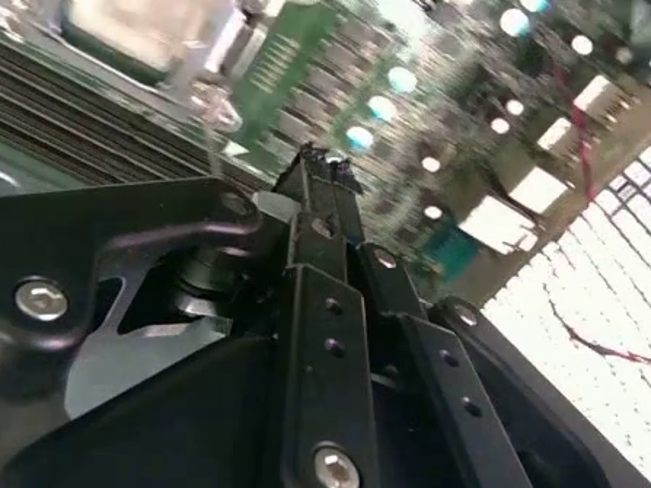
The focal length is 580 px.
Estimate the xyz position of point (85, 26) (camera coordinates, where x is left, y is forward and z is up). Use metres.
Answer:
(0.082, 0.187, 0.074)

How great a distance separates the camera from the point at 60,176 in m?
0.227

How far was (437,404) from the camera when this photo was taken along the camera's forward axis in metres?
0.084

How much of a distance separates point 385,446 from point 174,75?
0.532 feet

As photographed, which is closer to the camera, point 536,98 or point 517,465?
point 517,465

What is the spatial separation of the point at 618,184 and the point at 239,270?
145mm

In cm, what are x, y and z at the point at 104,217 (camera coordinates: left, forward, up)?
(3.4, 8.6, 0.4)

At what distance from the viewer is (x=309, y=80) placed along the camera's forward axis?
0.673 feet

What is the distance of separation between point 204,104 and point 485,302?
0.130m

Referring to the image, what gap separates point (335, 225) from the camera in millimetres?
130

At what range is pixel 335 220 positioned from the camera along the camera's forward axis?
0.132m

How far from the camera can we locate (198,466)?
0.063 meters

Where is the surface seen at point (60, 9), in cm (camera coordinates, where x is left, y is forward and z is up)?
(8.9, 18.4, 7.9)

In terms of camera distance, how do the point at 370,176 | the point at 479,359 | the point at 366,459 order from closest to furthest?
1. the point at 366,459
2. the point at 479,359
3. the point at 370,176

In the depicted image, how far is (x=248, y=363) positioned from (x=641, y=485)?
0.208ft

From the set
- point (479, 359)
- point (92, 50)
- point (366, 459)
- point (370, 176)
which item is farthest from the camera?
point (370, 176)

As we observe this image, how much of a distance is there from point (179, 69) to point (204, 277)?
0.391ft

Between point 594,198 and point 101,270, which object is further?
point 594,198

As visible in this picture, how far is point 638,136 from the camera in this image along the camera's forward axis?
7.78 inches

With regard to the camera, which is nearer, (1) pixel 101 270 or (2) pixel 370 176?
(1) pixel 101 270

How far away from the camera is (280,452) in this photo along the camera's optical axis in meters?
0.063

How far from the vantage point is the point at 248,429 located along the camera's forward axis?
0.071 meters

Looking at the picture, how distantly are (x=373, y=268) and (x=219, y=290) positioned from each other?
3.2 centimetres
